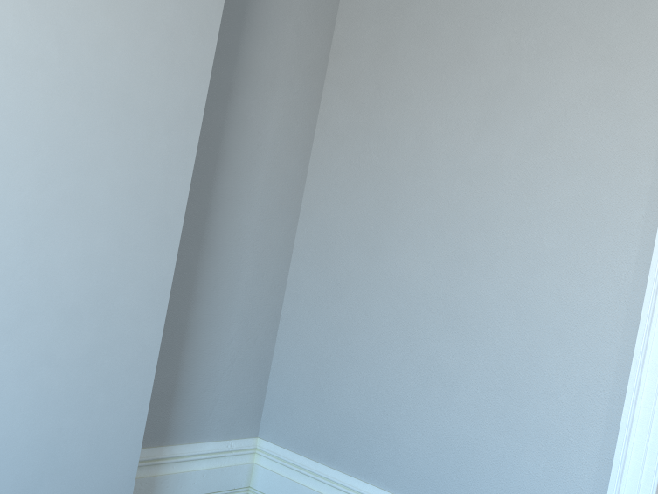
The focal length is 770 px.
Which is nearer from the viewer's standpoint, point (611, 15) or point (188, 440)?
point (611, 15)

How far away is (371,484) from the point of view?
3103 millimetres

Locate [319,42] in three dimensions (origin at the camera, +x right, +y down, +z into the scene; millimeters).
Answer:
(-44, -908, 3452)

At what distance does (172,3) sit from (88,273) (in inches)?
35.4

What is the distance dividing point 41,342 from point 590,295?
179cm

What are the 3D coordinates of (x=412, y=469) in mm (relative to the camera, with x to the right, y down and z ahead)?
(320, 858, 3009)

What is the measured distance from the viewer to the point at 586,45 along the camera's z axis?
2.80 meters

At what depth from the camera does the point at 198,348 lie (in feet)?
10.3

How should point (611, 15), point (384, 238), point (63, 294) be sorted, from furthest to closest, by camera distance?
1. point (384, 238)
2. point (611, 15)
3. point (63, 294)

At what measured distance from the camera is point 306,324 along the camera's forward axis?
11.2ft

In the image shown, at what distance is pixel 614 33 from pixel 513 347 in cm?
115

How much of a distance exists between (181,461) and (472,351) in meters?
1.24

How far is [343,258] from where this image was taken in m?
3.33

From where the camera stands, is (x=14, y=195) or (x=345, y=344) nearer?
(x=14, y=195)

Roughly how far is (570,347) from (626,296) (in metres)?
0.25

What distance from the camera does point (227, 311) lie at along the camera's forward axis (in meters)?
3.24

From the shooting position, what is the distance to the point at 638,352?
2.53 m

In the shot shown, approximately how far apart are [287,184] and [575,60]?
1.28 meters

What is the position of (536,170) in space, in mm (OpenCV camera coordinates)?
(749, -276, 2855)

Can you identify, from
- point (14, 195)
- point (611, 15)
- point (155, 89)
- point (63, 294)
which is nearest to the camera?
point (14, 195)

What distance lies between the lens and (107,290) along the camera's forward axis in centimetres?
241

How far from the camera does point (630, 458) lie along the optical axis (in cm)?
252

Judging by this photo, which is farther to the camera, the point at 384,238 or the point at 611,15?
the point at 384,238
